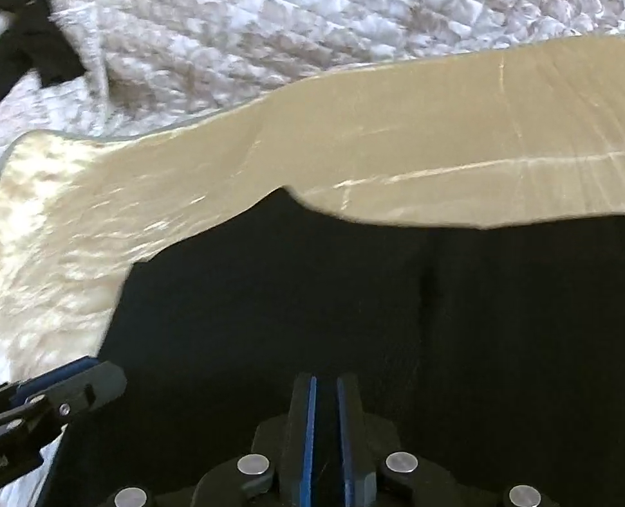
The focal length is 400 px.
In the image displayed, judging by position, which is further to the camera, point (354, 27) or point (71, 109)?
point (71, 109)

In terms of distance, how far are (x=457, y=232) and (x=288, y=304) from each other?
0.085 metres

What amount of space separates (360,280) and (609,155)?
16.4 cm

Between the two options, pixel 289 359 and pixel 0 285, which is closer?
pixel 289 359

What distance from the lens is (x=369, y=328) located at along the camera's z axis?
15.9 centimetres

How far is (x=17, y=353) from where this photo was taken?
27.8 centimetres

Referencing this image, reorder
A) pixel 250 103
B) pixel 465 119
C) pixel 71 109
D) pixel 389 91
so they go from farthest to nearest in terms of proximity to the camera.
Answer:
pixel 71 109 → pixel 250 103 → pixel 389 91 → pixel 465 119

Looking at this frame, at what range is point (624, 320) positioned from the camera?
0.359 ft

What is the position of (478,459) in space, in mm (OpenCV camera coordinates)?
(54, 66, 108)

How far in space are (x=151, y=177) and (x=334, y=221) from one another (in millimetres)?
269

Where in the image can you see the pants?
[551,338]

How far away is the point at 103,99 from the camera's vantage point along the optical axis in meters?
0.536

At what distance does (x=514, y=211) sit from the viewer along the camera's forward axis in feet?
0.592

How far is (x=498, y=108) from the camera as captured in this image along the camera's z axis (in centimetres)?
24.0

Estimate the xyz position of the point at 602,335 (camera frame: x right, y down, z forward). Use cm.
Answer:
(10.3, 2.7, 11.1)

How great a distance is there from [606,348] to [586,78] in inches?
9.04

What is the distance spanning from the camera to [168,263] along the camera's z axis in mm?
240

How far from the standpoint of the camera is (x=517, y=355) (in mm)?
124
